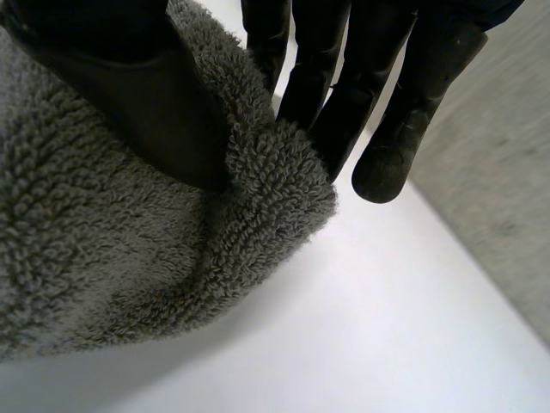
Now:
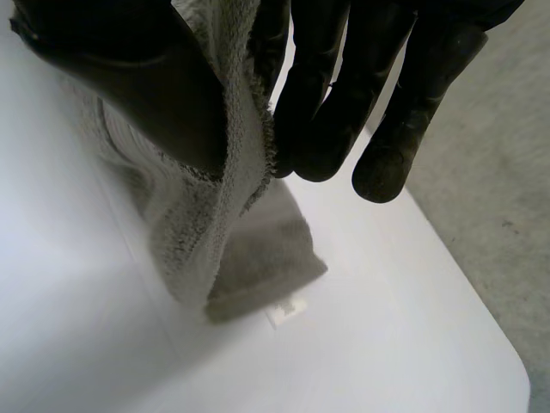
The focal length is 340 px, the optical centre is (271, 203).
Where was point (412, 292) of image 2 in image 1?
out of view
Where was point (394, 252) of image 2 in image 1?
[513, 380]
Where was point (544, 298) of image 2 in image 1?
out of view
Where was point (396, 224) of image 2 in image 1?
[502, 337]
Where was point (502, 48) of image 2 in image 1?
out of view
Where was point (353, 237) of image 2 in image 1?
[469, 366]
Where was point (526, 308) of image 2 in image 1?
out of view
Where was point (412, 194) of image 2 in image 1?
[501, 292]
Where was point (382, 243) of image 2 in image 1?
[499, 369]
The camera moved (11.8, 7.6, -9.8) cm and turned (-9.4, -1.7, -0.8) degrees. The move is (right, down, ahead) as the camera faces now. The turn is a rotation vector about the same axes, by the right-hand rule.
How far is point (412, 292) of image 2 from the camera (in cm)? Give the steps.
Match in image 1: out of view, so can't triangulate
Depth ≈ 51.6 cm
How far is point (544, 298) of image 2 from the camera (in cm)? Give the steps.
Match in image 1: out of view, so can't triangulate
Depth ≈ 53.6 cm
